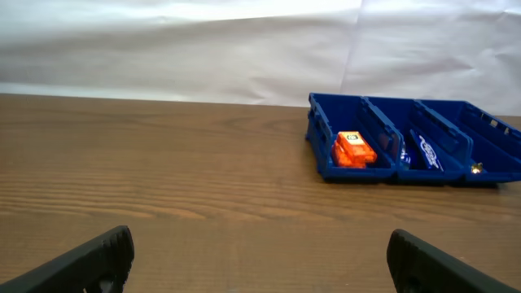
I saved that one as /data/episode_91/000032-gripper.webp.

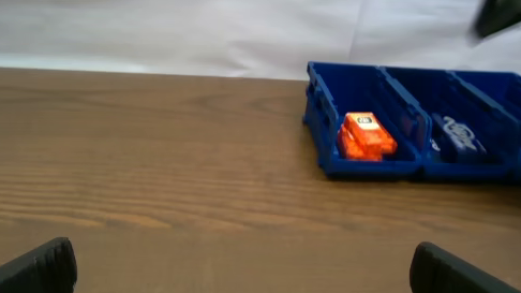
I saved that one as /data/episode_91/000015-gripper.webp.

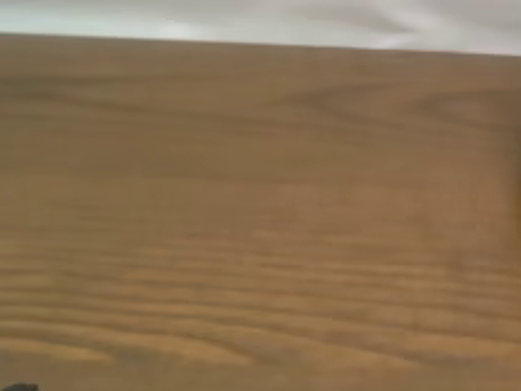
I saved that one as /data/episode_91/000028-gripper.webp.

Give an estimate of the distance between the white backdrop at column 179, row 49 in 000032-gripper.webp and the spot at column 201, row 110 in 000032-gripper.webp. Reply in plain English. 13.0 centimeters or so.
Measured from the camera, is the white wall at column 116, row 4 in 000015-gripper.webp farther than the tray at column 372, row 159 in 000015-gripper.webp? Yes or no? yes
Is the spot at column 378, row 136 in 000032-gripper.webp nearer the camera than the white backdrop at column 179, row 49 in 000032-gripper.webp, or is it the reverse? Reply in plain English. The closer one is the spot at column 378, row 136 in 000032-gripper.webp.
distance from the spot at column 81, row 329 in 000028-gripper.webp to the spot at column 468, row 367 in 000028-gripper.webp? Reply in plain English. My estimate is 17.5 centimeters.
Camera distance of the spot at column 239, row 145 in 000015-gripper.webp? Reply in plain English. That's 43.6 centimeters.
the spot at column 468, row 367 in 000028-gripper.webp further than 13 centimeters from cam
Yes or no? yes
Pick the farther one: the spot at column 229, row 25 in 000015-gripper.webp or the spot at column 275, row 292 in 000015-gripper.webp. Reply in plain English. The spot at column 229, row 25 in 000015-gripper.webp is more distant.
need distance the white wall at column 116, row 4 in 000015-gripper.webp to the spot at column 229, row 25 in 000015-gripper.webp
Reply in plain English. Estimated: 17.7 centimeters.
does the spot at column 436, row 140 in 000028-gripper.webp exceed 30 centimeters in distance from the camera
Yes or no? yes
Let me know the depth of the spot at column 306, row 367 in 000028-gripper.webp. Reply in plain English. Close to 32.3 centimeters.
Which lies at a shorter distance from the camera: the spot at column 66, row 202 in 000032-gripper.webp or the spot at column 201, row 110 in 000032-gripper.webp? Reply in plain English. Going with the spot at column 66, row 202 in 000032-gripper.webp.
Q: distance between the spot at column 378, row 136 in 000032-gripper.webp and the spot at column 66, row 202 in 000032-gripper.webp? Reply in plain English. 43.7 centimeters
